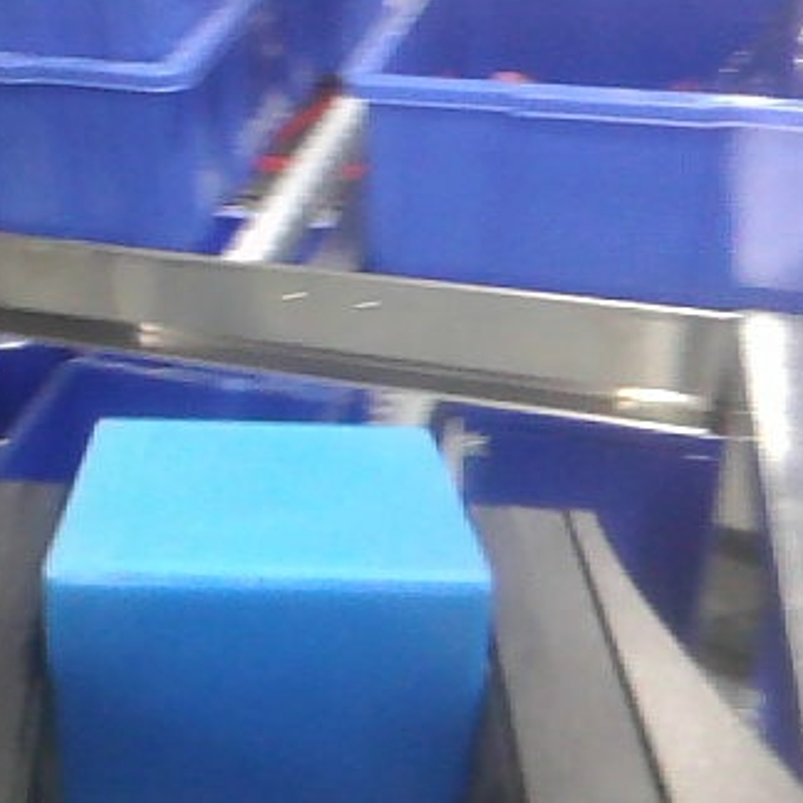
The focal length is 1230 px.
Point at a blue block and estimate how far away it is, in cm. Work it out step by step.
Pixel: (271, 588)
Endpoints: (52, 682), (481, 685)
Size in pixels = sqrt((481 - 52)^2 + (685 - 682)^2) = 429 px
Real size ≈ 3.3 cm
Depth = focal length * real size / size in pixels = 1230 * 3.3 / 429 = 9.5 cm
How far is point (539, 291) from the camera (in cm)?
87.3
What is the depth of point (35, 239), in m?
0.934
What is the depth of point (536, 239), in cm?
85.2
